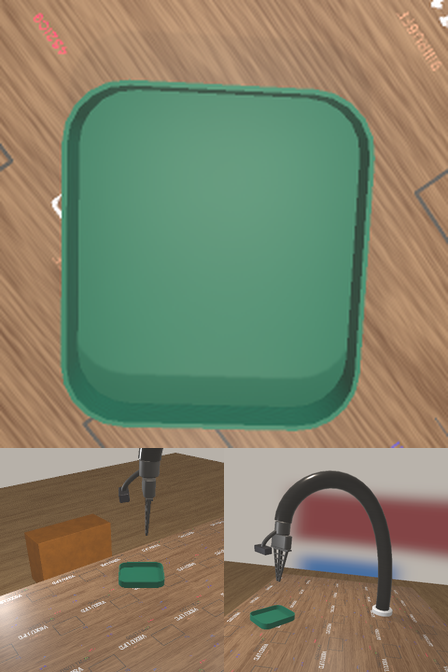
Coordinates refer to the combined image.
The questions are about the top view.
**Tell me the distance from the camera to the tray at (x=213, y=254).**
Roughly 25.3 centimetres.

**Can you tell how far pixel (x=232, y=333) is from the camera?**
Roughly 25.7 centimetres.

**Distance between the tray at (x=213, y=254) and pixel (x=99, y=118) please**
Roughly 7.3 centimetres.

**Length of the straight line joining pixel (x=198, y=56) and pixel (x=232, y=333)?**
Roughly 11.8 centimetres.

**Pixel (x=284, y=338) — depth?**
Roughly 25.8 centimetres.

